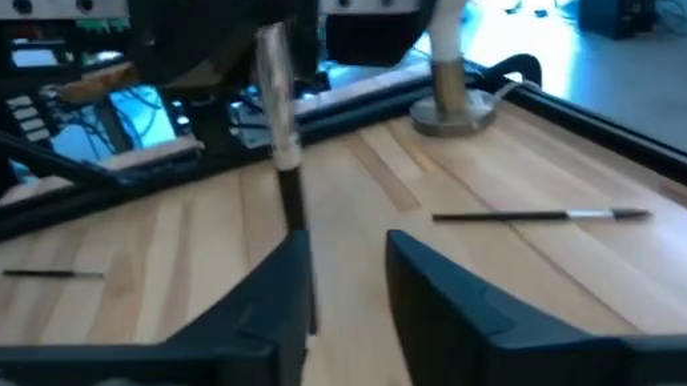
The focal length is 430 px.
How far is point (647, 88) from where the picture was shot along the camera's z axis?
90.31 inches

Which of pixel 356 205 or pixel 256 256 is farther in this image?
pixel 356 205

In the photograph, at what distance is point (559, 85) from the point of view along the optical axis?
2.554 m

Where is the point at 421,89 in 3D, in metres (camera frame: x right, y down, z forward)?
(0.106, -0.143, 0.601)

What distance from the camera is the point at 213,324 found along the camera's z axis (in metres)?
0.062

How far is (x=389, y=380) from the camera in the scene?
0.868 ft

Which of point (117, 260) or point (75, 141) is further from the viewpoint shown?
point (75, 141)

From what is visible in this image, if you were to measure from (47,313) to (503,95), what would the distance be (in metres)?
0.546

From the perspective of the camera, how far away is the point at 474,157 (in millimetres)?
459

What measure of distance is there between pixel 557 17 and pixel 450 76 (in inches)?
147.85

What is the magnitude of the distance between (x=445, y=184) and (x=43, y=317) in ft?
1.292

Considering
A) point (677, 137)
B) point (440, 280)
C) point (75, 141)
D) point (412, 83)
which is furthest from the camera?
point (677, 137)

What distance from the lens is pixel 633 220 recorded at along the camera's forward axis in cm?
33.7

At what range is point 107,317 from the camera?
361mm

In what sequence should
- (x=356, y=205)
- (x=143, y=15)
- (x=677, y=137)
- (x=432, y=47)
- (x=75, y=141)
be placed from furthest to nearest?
(x=677, y=137) > (x=75, y=141) > (x=432, y=47) > (x=356, y=205) > (x=143, y=15)

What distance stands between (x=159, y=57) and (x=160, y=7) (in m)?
0.017

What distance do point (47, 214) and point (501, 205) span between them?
530 millimetres

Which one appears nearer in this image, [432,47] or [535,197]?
[535,197]

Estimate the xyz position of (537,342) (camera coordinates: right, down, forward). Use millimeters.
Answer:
(26, 20, 60)

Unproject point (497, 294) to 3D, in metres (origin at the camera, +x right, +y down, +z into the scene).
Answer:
(0.026, 0.017, 0.075)

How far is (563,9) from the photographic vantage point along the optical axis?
3658 mm

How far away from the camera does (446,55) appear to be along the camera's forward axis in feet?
1.597

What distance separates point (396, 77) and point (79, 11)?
21.83 inches
